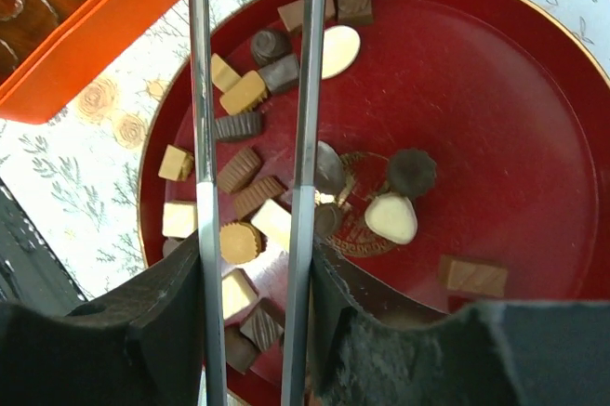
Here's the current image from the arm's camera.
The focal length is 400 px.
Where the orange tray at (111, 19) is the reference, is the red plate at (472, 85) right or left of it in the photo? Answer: right
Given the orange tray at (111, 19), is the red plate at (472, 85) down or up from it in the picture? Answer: down
